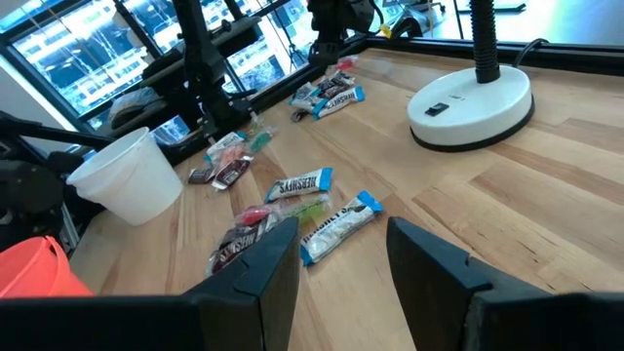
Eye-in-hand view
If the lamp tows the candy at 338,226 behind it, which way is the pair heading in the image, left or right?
right

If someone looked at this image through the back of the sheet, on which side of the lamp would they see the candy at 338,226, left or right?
right

